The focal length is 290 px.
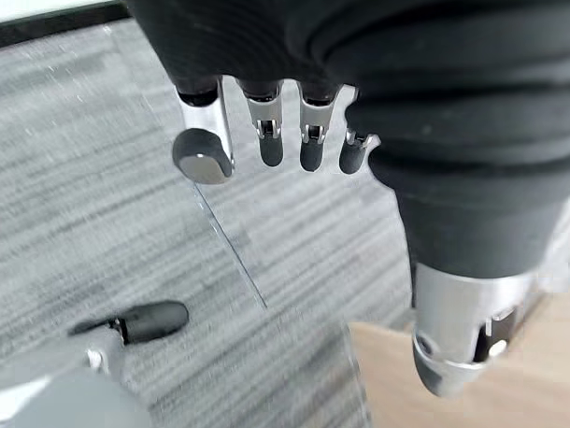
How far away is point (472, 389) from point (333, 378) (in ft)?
1.100

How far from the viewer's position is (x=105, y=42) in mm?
604

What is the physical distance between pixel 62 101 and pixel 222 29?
0.644 metres

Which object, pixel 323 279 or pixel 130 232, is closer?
pixel 130 232

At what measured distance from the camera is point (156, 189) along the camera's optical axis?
0.578m

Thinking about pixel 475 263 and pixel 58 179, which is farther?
pixel 58 179

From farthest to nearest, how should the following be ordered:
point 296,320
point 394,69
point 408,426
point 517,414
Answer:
point 296,320 > point 408,426 > point 517,414 > point 394,69

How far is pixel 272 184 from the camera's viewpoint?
668 mm

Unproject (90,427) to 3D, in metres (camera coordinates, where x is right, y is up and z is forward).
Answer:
(-0.139, -0.153, 0.204)

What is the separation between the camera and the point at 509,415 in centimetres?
31.5

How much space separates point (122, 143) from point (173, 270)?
25.8 cm

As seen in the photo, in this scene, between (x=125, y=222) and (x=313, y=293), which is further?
(x=313, y=293)

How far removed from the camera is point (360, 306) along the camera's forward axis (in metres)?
0.690

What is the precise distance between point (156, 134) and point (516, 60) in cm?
64.0

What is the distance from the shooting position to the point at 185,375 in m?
0.531

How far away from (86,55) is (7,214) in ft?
1.063

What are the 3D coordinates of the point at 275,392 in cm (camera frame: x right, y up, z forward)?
(-2.0, -36.4, 58.1)

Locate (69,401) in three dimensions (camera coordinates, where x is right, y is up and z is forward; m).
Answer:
(-0.158, -0.138, 0.211)

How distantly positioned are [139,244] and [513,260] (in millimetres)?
584

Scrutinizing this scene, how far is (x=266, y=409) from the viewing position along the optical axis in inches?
22.37

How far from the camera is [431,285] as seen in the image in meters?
0.071

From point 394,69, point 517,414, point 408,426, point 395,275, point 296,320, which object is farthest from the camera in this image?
point 395,275

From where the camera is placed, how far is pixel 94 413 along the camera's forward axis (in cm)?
21.2
